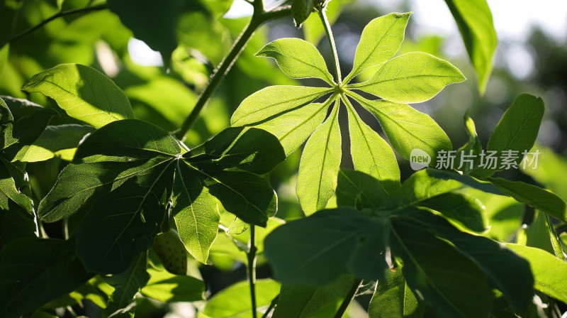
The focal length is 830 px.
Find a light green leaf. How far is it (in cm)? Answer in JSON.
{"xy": [412, 79], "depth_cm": 73.9}
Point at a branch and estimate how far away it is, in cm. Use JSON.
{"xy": [229, 62], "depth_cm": 84.5}
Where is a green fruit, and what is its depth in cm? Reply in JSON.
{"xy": [171, 252], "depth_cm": 77.9}
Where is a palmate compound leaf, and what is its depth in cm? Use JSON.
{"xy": [149, 188], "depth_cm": 70.5}
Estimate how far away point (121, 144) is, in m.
0.691
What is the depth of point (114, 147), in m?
0.689
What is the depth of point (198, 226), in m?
0.708
